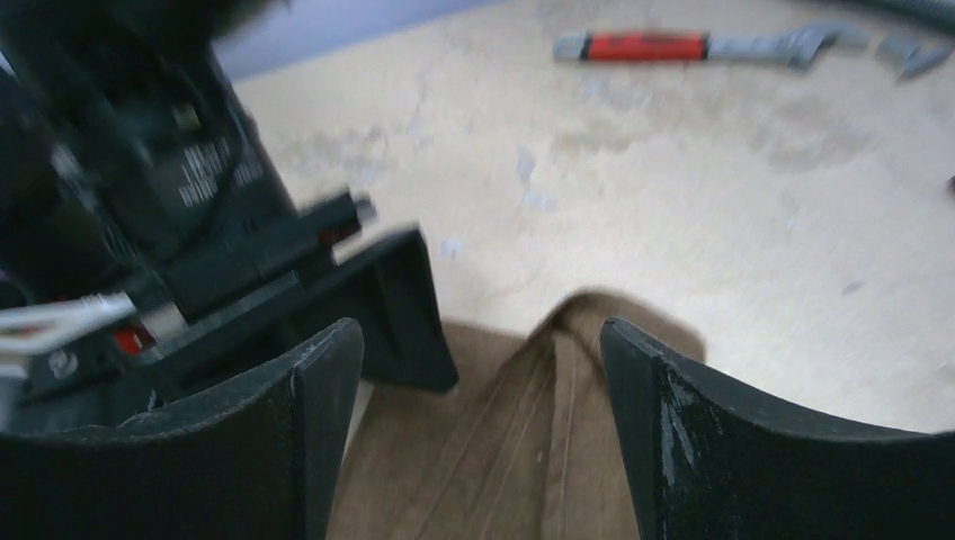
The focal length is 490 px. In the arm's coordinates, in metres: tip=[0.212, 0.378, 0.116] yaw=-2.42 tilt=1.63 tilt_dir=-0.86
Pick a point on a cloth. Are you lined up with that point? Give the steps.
Cloth: pixel (485, 461)
Spot straight below the gripper: (513, 459)
Error right in the picture ≈ -0.013 m
Error up in the picture ≈ 0.000 m
Picture right, in the arm's axes = (cos(yaw), sin(yaw)) = (cos(-2.42), sin(-2.42)) = (-0.751, -0.661)
Picture up, in the arm's axes = (-sin(yaw), cos(yaw)) = (0.661, -0.751)
Move = error right × picture right + error up × picture up = -0.013 × (-0.751, -0.661) + 0.000 × (0.661, -0.751) = (0.010, 0.009) m
New position = tip + move = (0.212, 0.378) + (0.010, 0.009) = (0.222, 0.387) m
Length of the move = √(0.010² + 0.009²) = 0.013 m
Lined up (within 0.02 m)? 0.013 < 0.02, so yes
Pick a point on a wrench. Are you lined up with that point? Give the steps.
Wrench: pixel (791, 50)
Spot straight below the gripper: (513, 459)
Error right in the picture ≈ 0.243 m
Error up in the picture ≈ 0.314 m
Picture right, in the arm's axes = (cos(yaw), sin(yaw)) = (cos(-2.42), sin(-2.42)) = (-0.751, -0.661)
Picture up, in the arm's axes = (-sin(yaw), cos(yaw)) = (0.661, -0.751)
Move = error right × picture right + error up × picture up = 0.243 × (-0.751, -0.661) + 0.314 × (0.661, -0.751) = (0.025, -0.396) m
New position = tip + move = (0.212, 0.378) + (0.025, -0.396) = (0.237, -0.018) m
Length of the move = √(0.025² + (-0.396)²) = 0.397 m
Lined up (within 0.02 m)? 0.397 ≥ 0.02, so no
